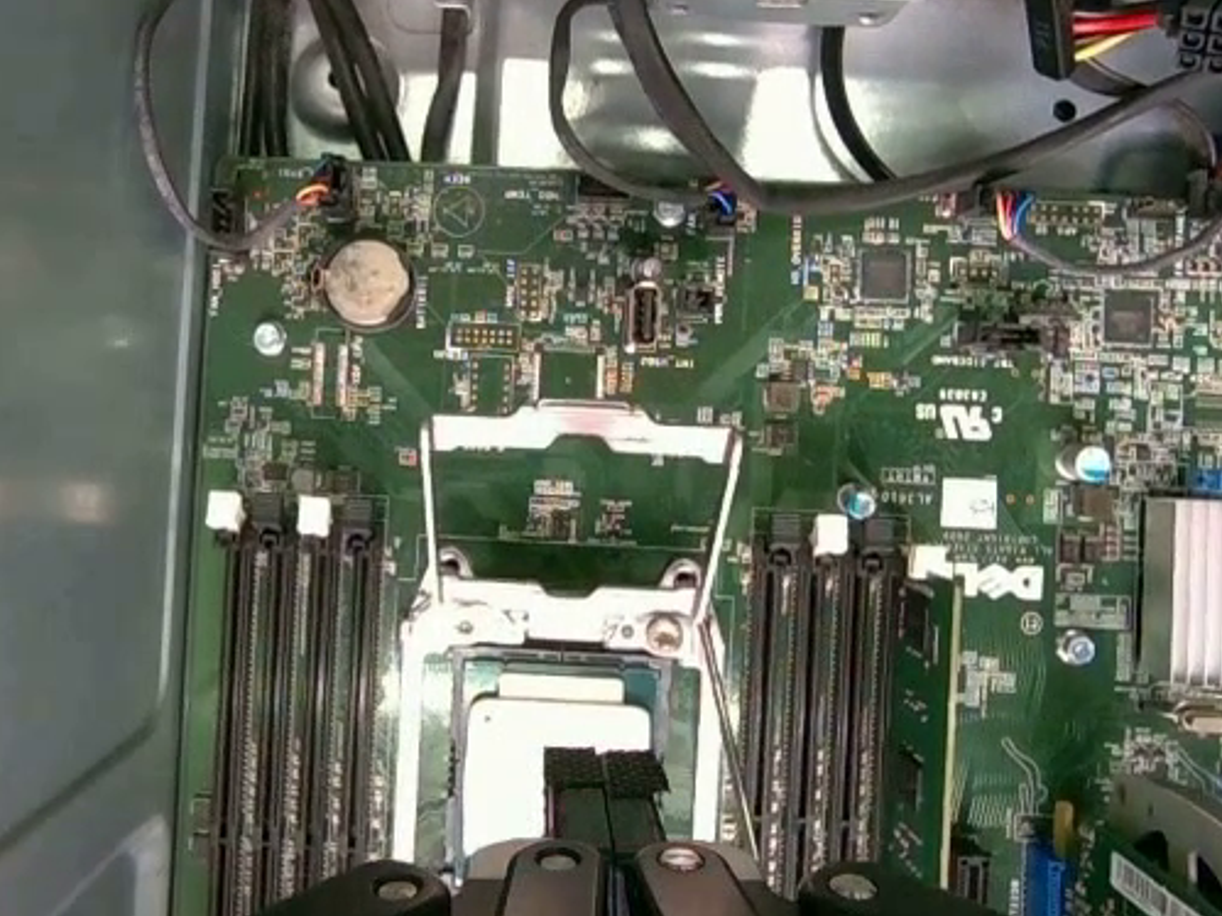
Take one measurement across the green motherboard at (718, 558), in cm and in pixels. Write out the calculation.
Real span: about 22.5 cm
Opposite edges: (193, 552), (1141, 563)
Span in pixels = sqrt((1141 - 193)^2 + (563 - 552)^2) = 948 px
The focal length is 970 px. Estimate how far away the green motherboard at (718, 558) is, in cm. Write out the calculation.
Distance = focal length * real span / span in pixels = 970 * 22.5 / 948 = 23.0 cm
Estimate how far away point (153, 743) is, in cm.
22.0
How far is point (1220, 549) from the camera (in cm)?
21.8
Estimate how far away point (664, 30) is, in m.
0.248
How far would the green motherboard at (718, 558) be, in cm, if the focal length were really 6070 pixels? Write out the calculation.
Distance = focal length * real span / span in pixels = 6070 * 22.5 / 948 = 144.1 cm
